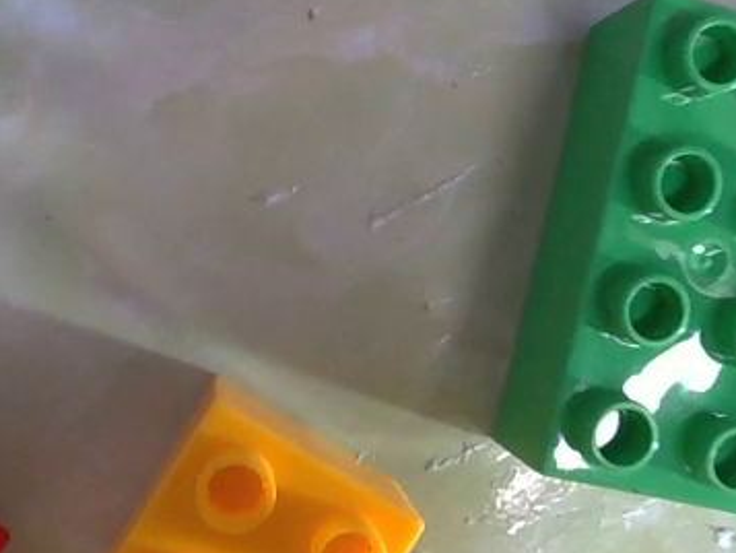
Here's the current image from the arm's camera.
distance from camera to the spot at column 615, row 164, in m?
0.104
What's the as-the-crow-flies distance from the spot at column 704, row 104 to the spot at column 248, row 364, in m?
0.070
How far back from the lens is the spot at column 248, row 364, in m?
0.116
